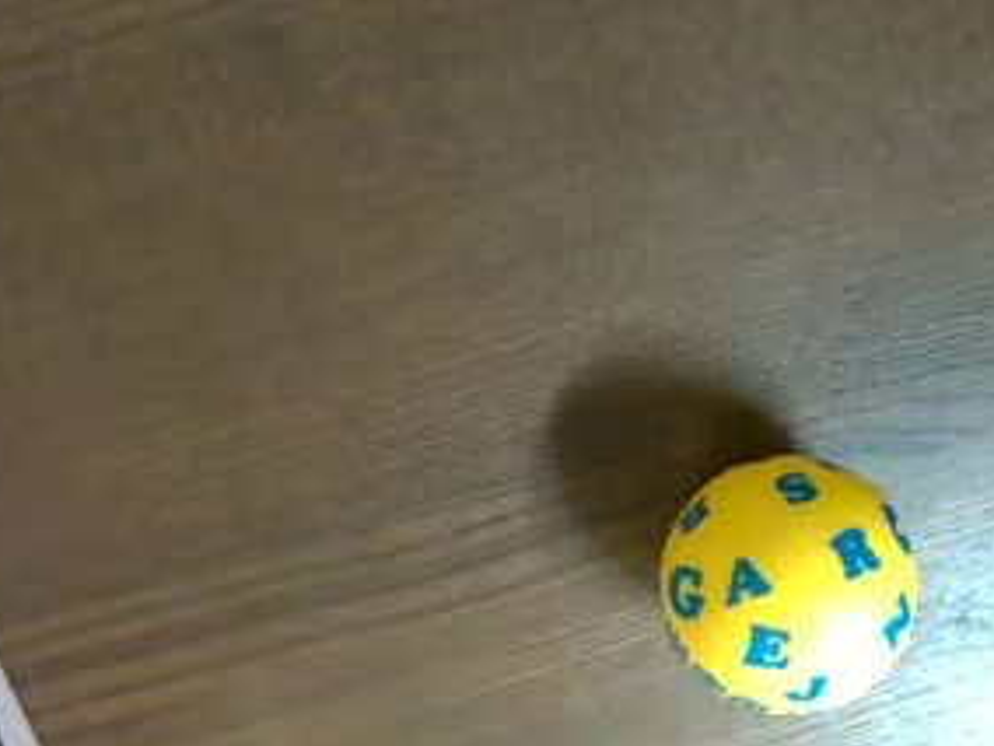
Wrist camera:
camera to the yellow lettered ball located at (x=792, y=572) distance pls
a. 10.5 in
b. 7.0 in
a
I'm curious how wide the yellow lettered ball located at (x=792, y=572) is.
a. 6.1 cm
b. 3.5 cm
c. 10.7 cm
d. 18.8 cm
a
